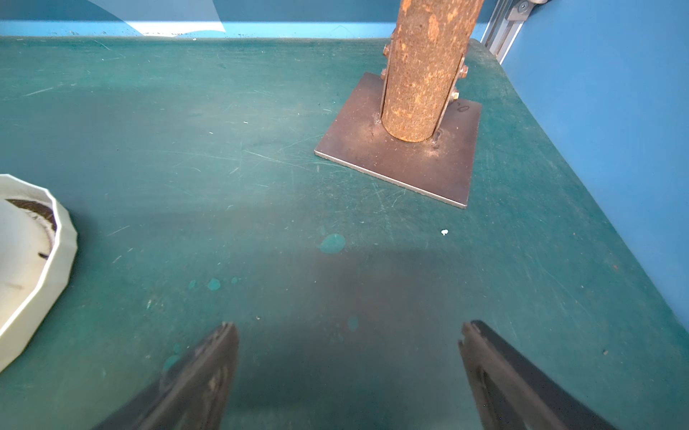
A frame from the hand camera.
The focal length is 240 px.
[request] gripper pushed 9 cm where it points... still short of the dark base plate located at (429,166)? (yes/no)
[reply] yes
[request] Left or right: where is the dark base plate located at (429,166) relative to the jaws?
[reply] right
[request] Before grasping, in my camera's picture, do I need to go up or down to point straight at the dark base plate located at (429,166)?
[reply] up
